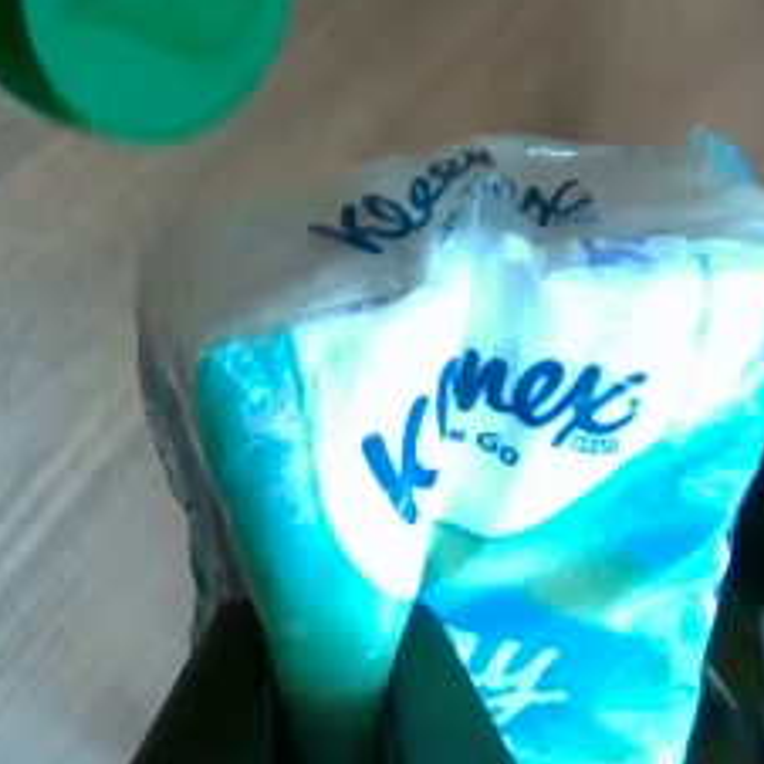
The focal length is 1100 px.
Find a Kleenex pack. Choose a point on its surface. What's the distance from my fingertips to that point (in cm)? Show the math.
Where the fingertips would meet: at (299, 658), depth: about 9.5 cm
Kleenex pack: at (468, 336), depth: about 8.4 cm
Ahead = object depth - fingertip depth = 8.4 - 9.5 = -1.1 cm
Right of the fingertips: about 1.3 cm
Down from the fingertips: about -2.9 cm
Distance = sqrt(ahead^2 + right^2 + down^2) = sqrt((-1.1)^2 + 1.3^2 + (-2.9)^2) = 3.4 cm
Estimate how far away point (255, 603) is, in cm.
8.6
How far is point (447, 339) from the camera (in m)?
0.081
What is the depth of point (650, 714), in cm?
9.9
